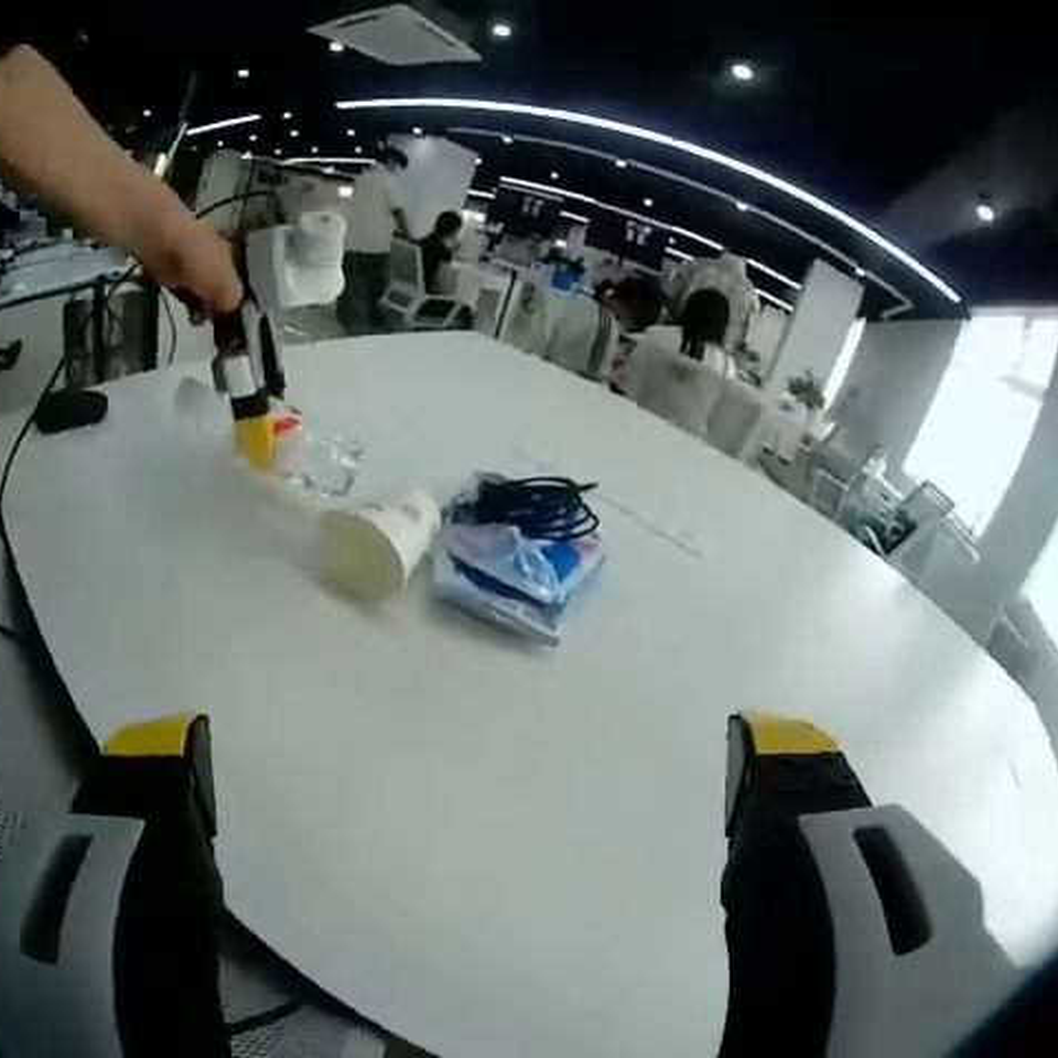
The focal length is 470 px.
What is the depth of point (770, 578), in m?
0.538
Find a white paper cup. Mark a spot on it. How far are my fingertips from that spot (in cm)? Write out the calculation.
Where the fingertips would meet: at (504, 708), depth ≈ 12.8 cm
White paper cup: at (375, 545), depth ≈ 30.5 cm
Ahead = object depth − fingertip depth = 30.5 − 12.8 = 17.7 cm
Right of the fingertips ≈ -7.1 cm
Down from the fingertips ≈ -3.8 cm
Total distance = √(ahead² + right² + down²) = √(17.7² + (-7.1)² + (-3.8)²) = 19.4 cm
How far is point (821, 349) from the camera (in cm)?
392.1
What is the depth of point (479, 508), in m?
0.438
